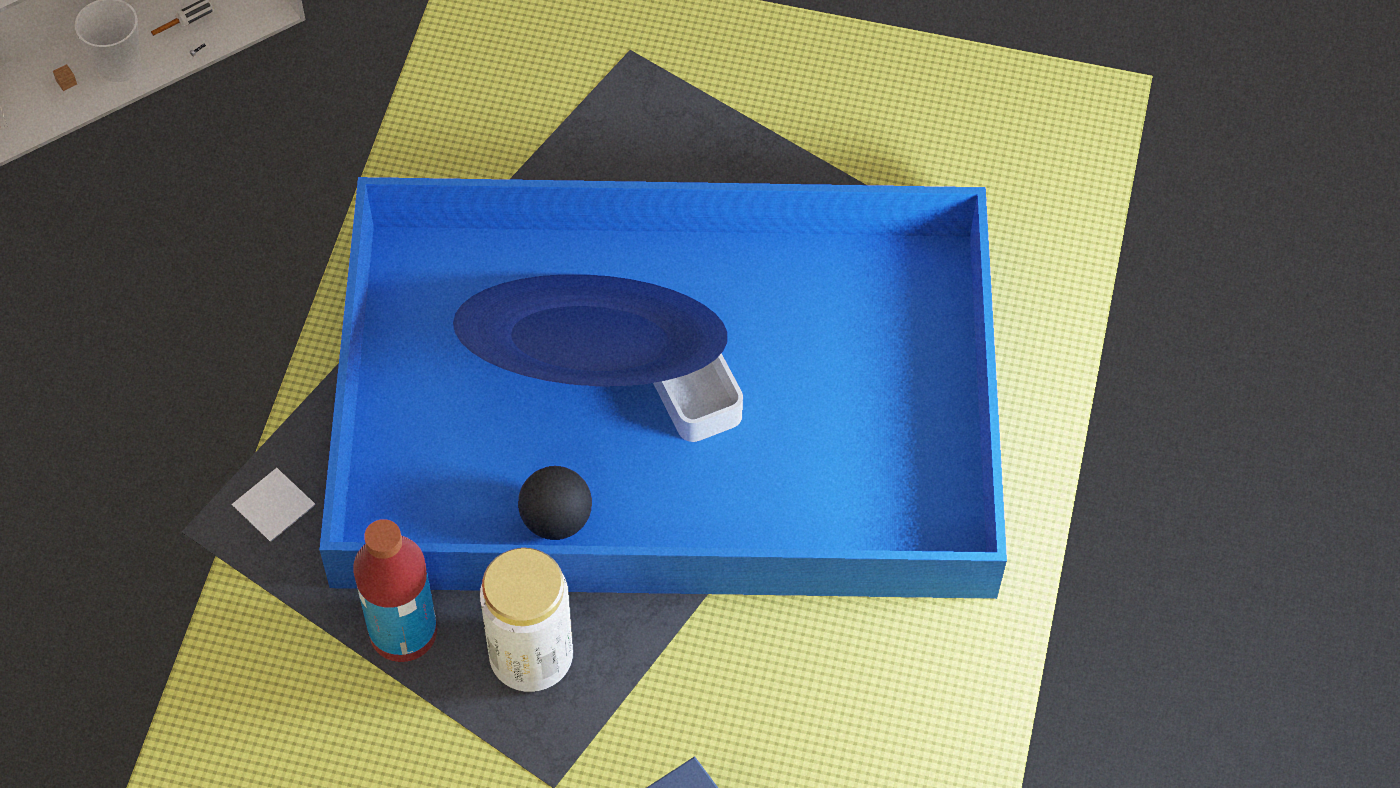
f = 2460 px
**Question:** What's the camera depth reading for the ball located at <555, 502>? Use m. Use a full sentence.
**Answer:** The z-distance from the camera to the ball located at <555, 502> is 2.18 m.

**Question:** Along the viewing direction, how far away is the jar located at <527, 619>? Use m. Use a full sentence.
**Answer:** In camera coordinates, the jar located at <527, 619> has a depth of 2.04 m.

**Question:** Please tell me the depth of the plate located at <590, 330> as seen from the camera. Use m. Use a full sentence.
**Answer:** In this image, the depth of the plate located at <590, 330> is roughly 2.29 m.

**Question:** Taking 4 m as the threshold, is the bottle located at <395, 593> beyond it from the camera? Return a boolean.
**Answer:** False

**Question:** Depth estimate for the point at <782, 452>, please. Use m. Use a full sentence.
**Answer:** From where the picture was taken, the point at <782, 452> is about 2.28 m away.

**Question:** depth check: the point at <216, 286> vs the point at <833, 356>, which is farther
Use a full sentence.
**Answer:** Between the point at <216, 286> and the point at <833, 356>, the greater distance from the camera belongs to the point at <216, 286>.

